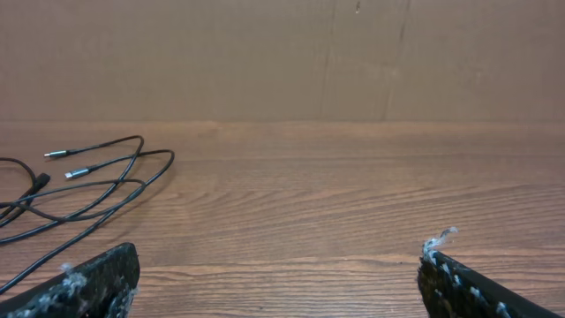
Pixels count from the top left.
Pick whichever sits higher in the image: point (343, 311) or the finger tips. the finger tips
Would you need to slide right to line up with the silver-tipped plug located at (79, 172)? no
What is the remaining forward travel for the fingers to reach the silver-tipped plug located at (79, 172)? 11.7 in
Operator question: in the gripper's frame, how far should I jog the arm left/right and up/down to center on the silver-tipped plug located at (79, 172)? 11.8 in left, 5.1 in down
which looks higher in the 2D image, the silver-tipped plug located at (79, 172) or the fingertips the silver-tipped plug located at (79, 172)
